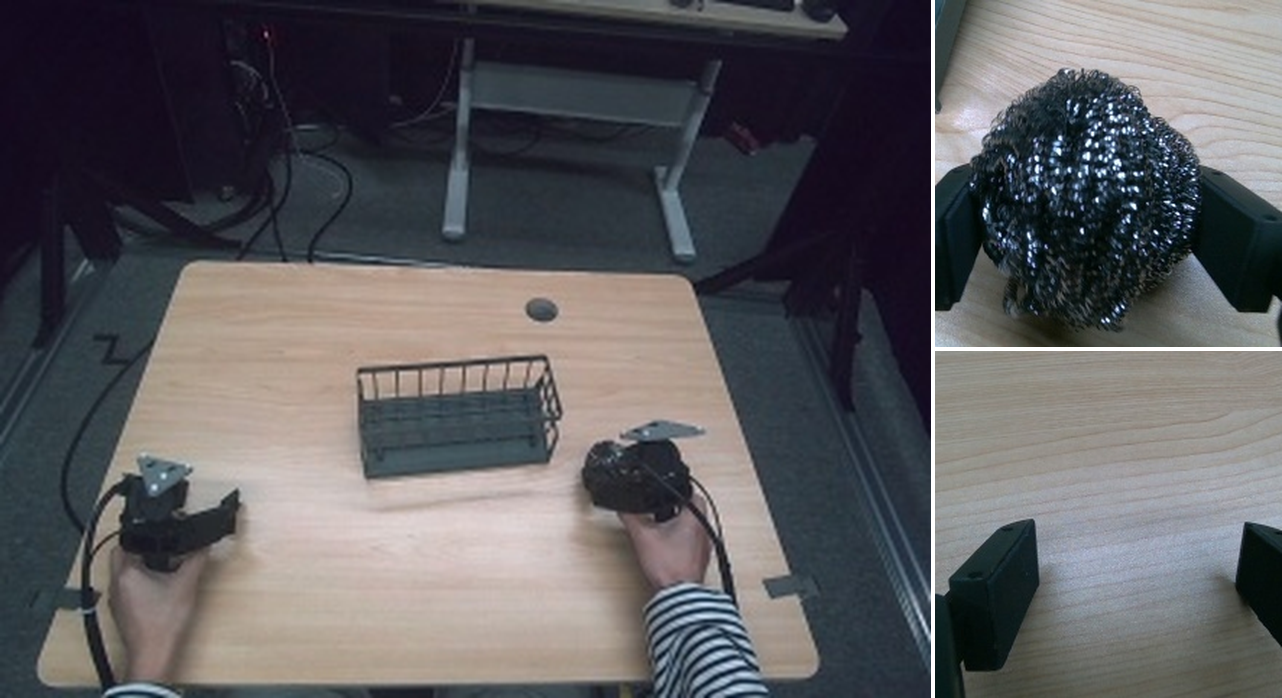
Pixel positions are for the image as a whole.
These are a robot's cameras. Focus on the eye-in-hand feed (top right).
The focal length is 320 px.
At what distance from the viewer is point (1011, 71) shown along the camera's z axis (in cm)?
13.2

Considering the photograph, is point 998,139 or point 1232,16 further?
point 1232,16

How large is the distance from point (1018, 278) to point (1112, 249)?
2.2 centimetres

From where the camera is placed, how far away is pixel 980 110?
4.81 inches

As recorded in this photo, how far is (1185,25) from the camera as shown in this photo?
0.512ft

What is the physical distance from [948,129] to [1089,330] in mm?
90

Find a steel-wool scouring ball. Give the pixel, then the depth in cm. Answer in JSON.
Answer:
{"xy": [1087, 201], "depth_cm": 6.2}

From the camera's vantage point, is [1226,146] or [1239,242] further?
[1226,146]

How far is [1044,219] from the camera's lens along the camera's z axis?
0.063 metres

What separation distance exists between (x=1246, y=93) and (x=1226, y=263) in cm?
9.3

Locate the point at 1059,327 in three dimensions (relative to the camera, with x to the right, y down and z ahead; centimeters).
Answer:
(-1.5, 4.8, 9.7)

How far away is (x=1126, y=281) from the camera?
66 millimetres

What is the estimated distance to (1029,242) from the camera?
0.063 meters

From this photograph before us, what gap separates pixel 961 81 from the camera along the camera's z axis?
0.126m

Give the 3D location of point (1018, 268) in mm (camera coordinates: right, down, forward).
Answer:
(-19, 20, 64)

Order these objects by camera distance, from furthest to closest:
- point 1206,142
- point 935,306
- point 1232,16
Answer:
1. point 1232,16
2. point 1206,142
3. point 935,306

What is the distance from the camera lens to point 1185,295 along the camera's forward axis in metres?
0.107
